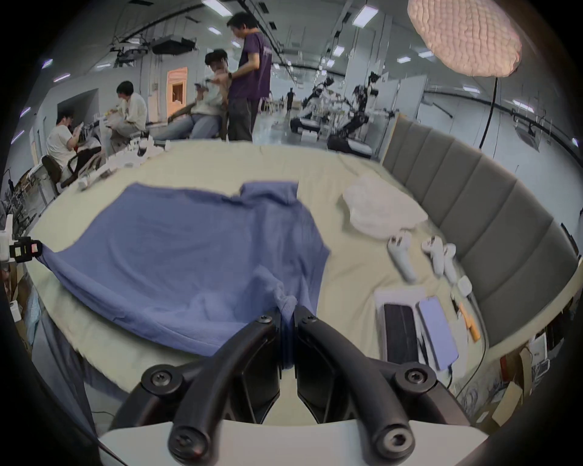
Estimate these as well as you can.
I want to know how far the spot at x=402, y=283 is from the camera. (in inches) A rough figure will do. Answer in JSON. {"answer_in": 13}
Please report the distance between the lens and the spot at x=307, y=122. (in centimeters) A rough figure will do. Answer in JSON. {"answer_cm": 336}
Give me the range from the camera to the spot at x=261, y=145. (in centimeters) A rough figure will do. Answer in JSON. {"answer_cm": 87}
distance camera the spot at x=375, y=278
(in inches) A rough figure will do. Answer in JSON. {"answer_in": 13}
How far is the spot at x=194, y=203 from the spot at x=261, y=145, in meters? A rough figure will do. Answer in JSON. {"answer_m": 0.62}
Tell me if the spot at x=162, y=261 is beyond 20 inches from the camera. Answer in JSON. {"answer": false}
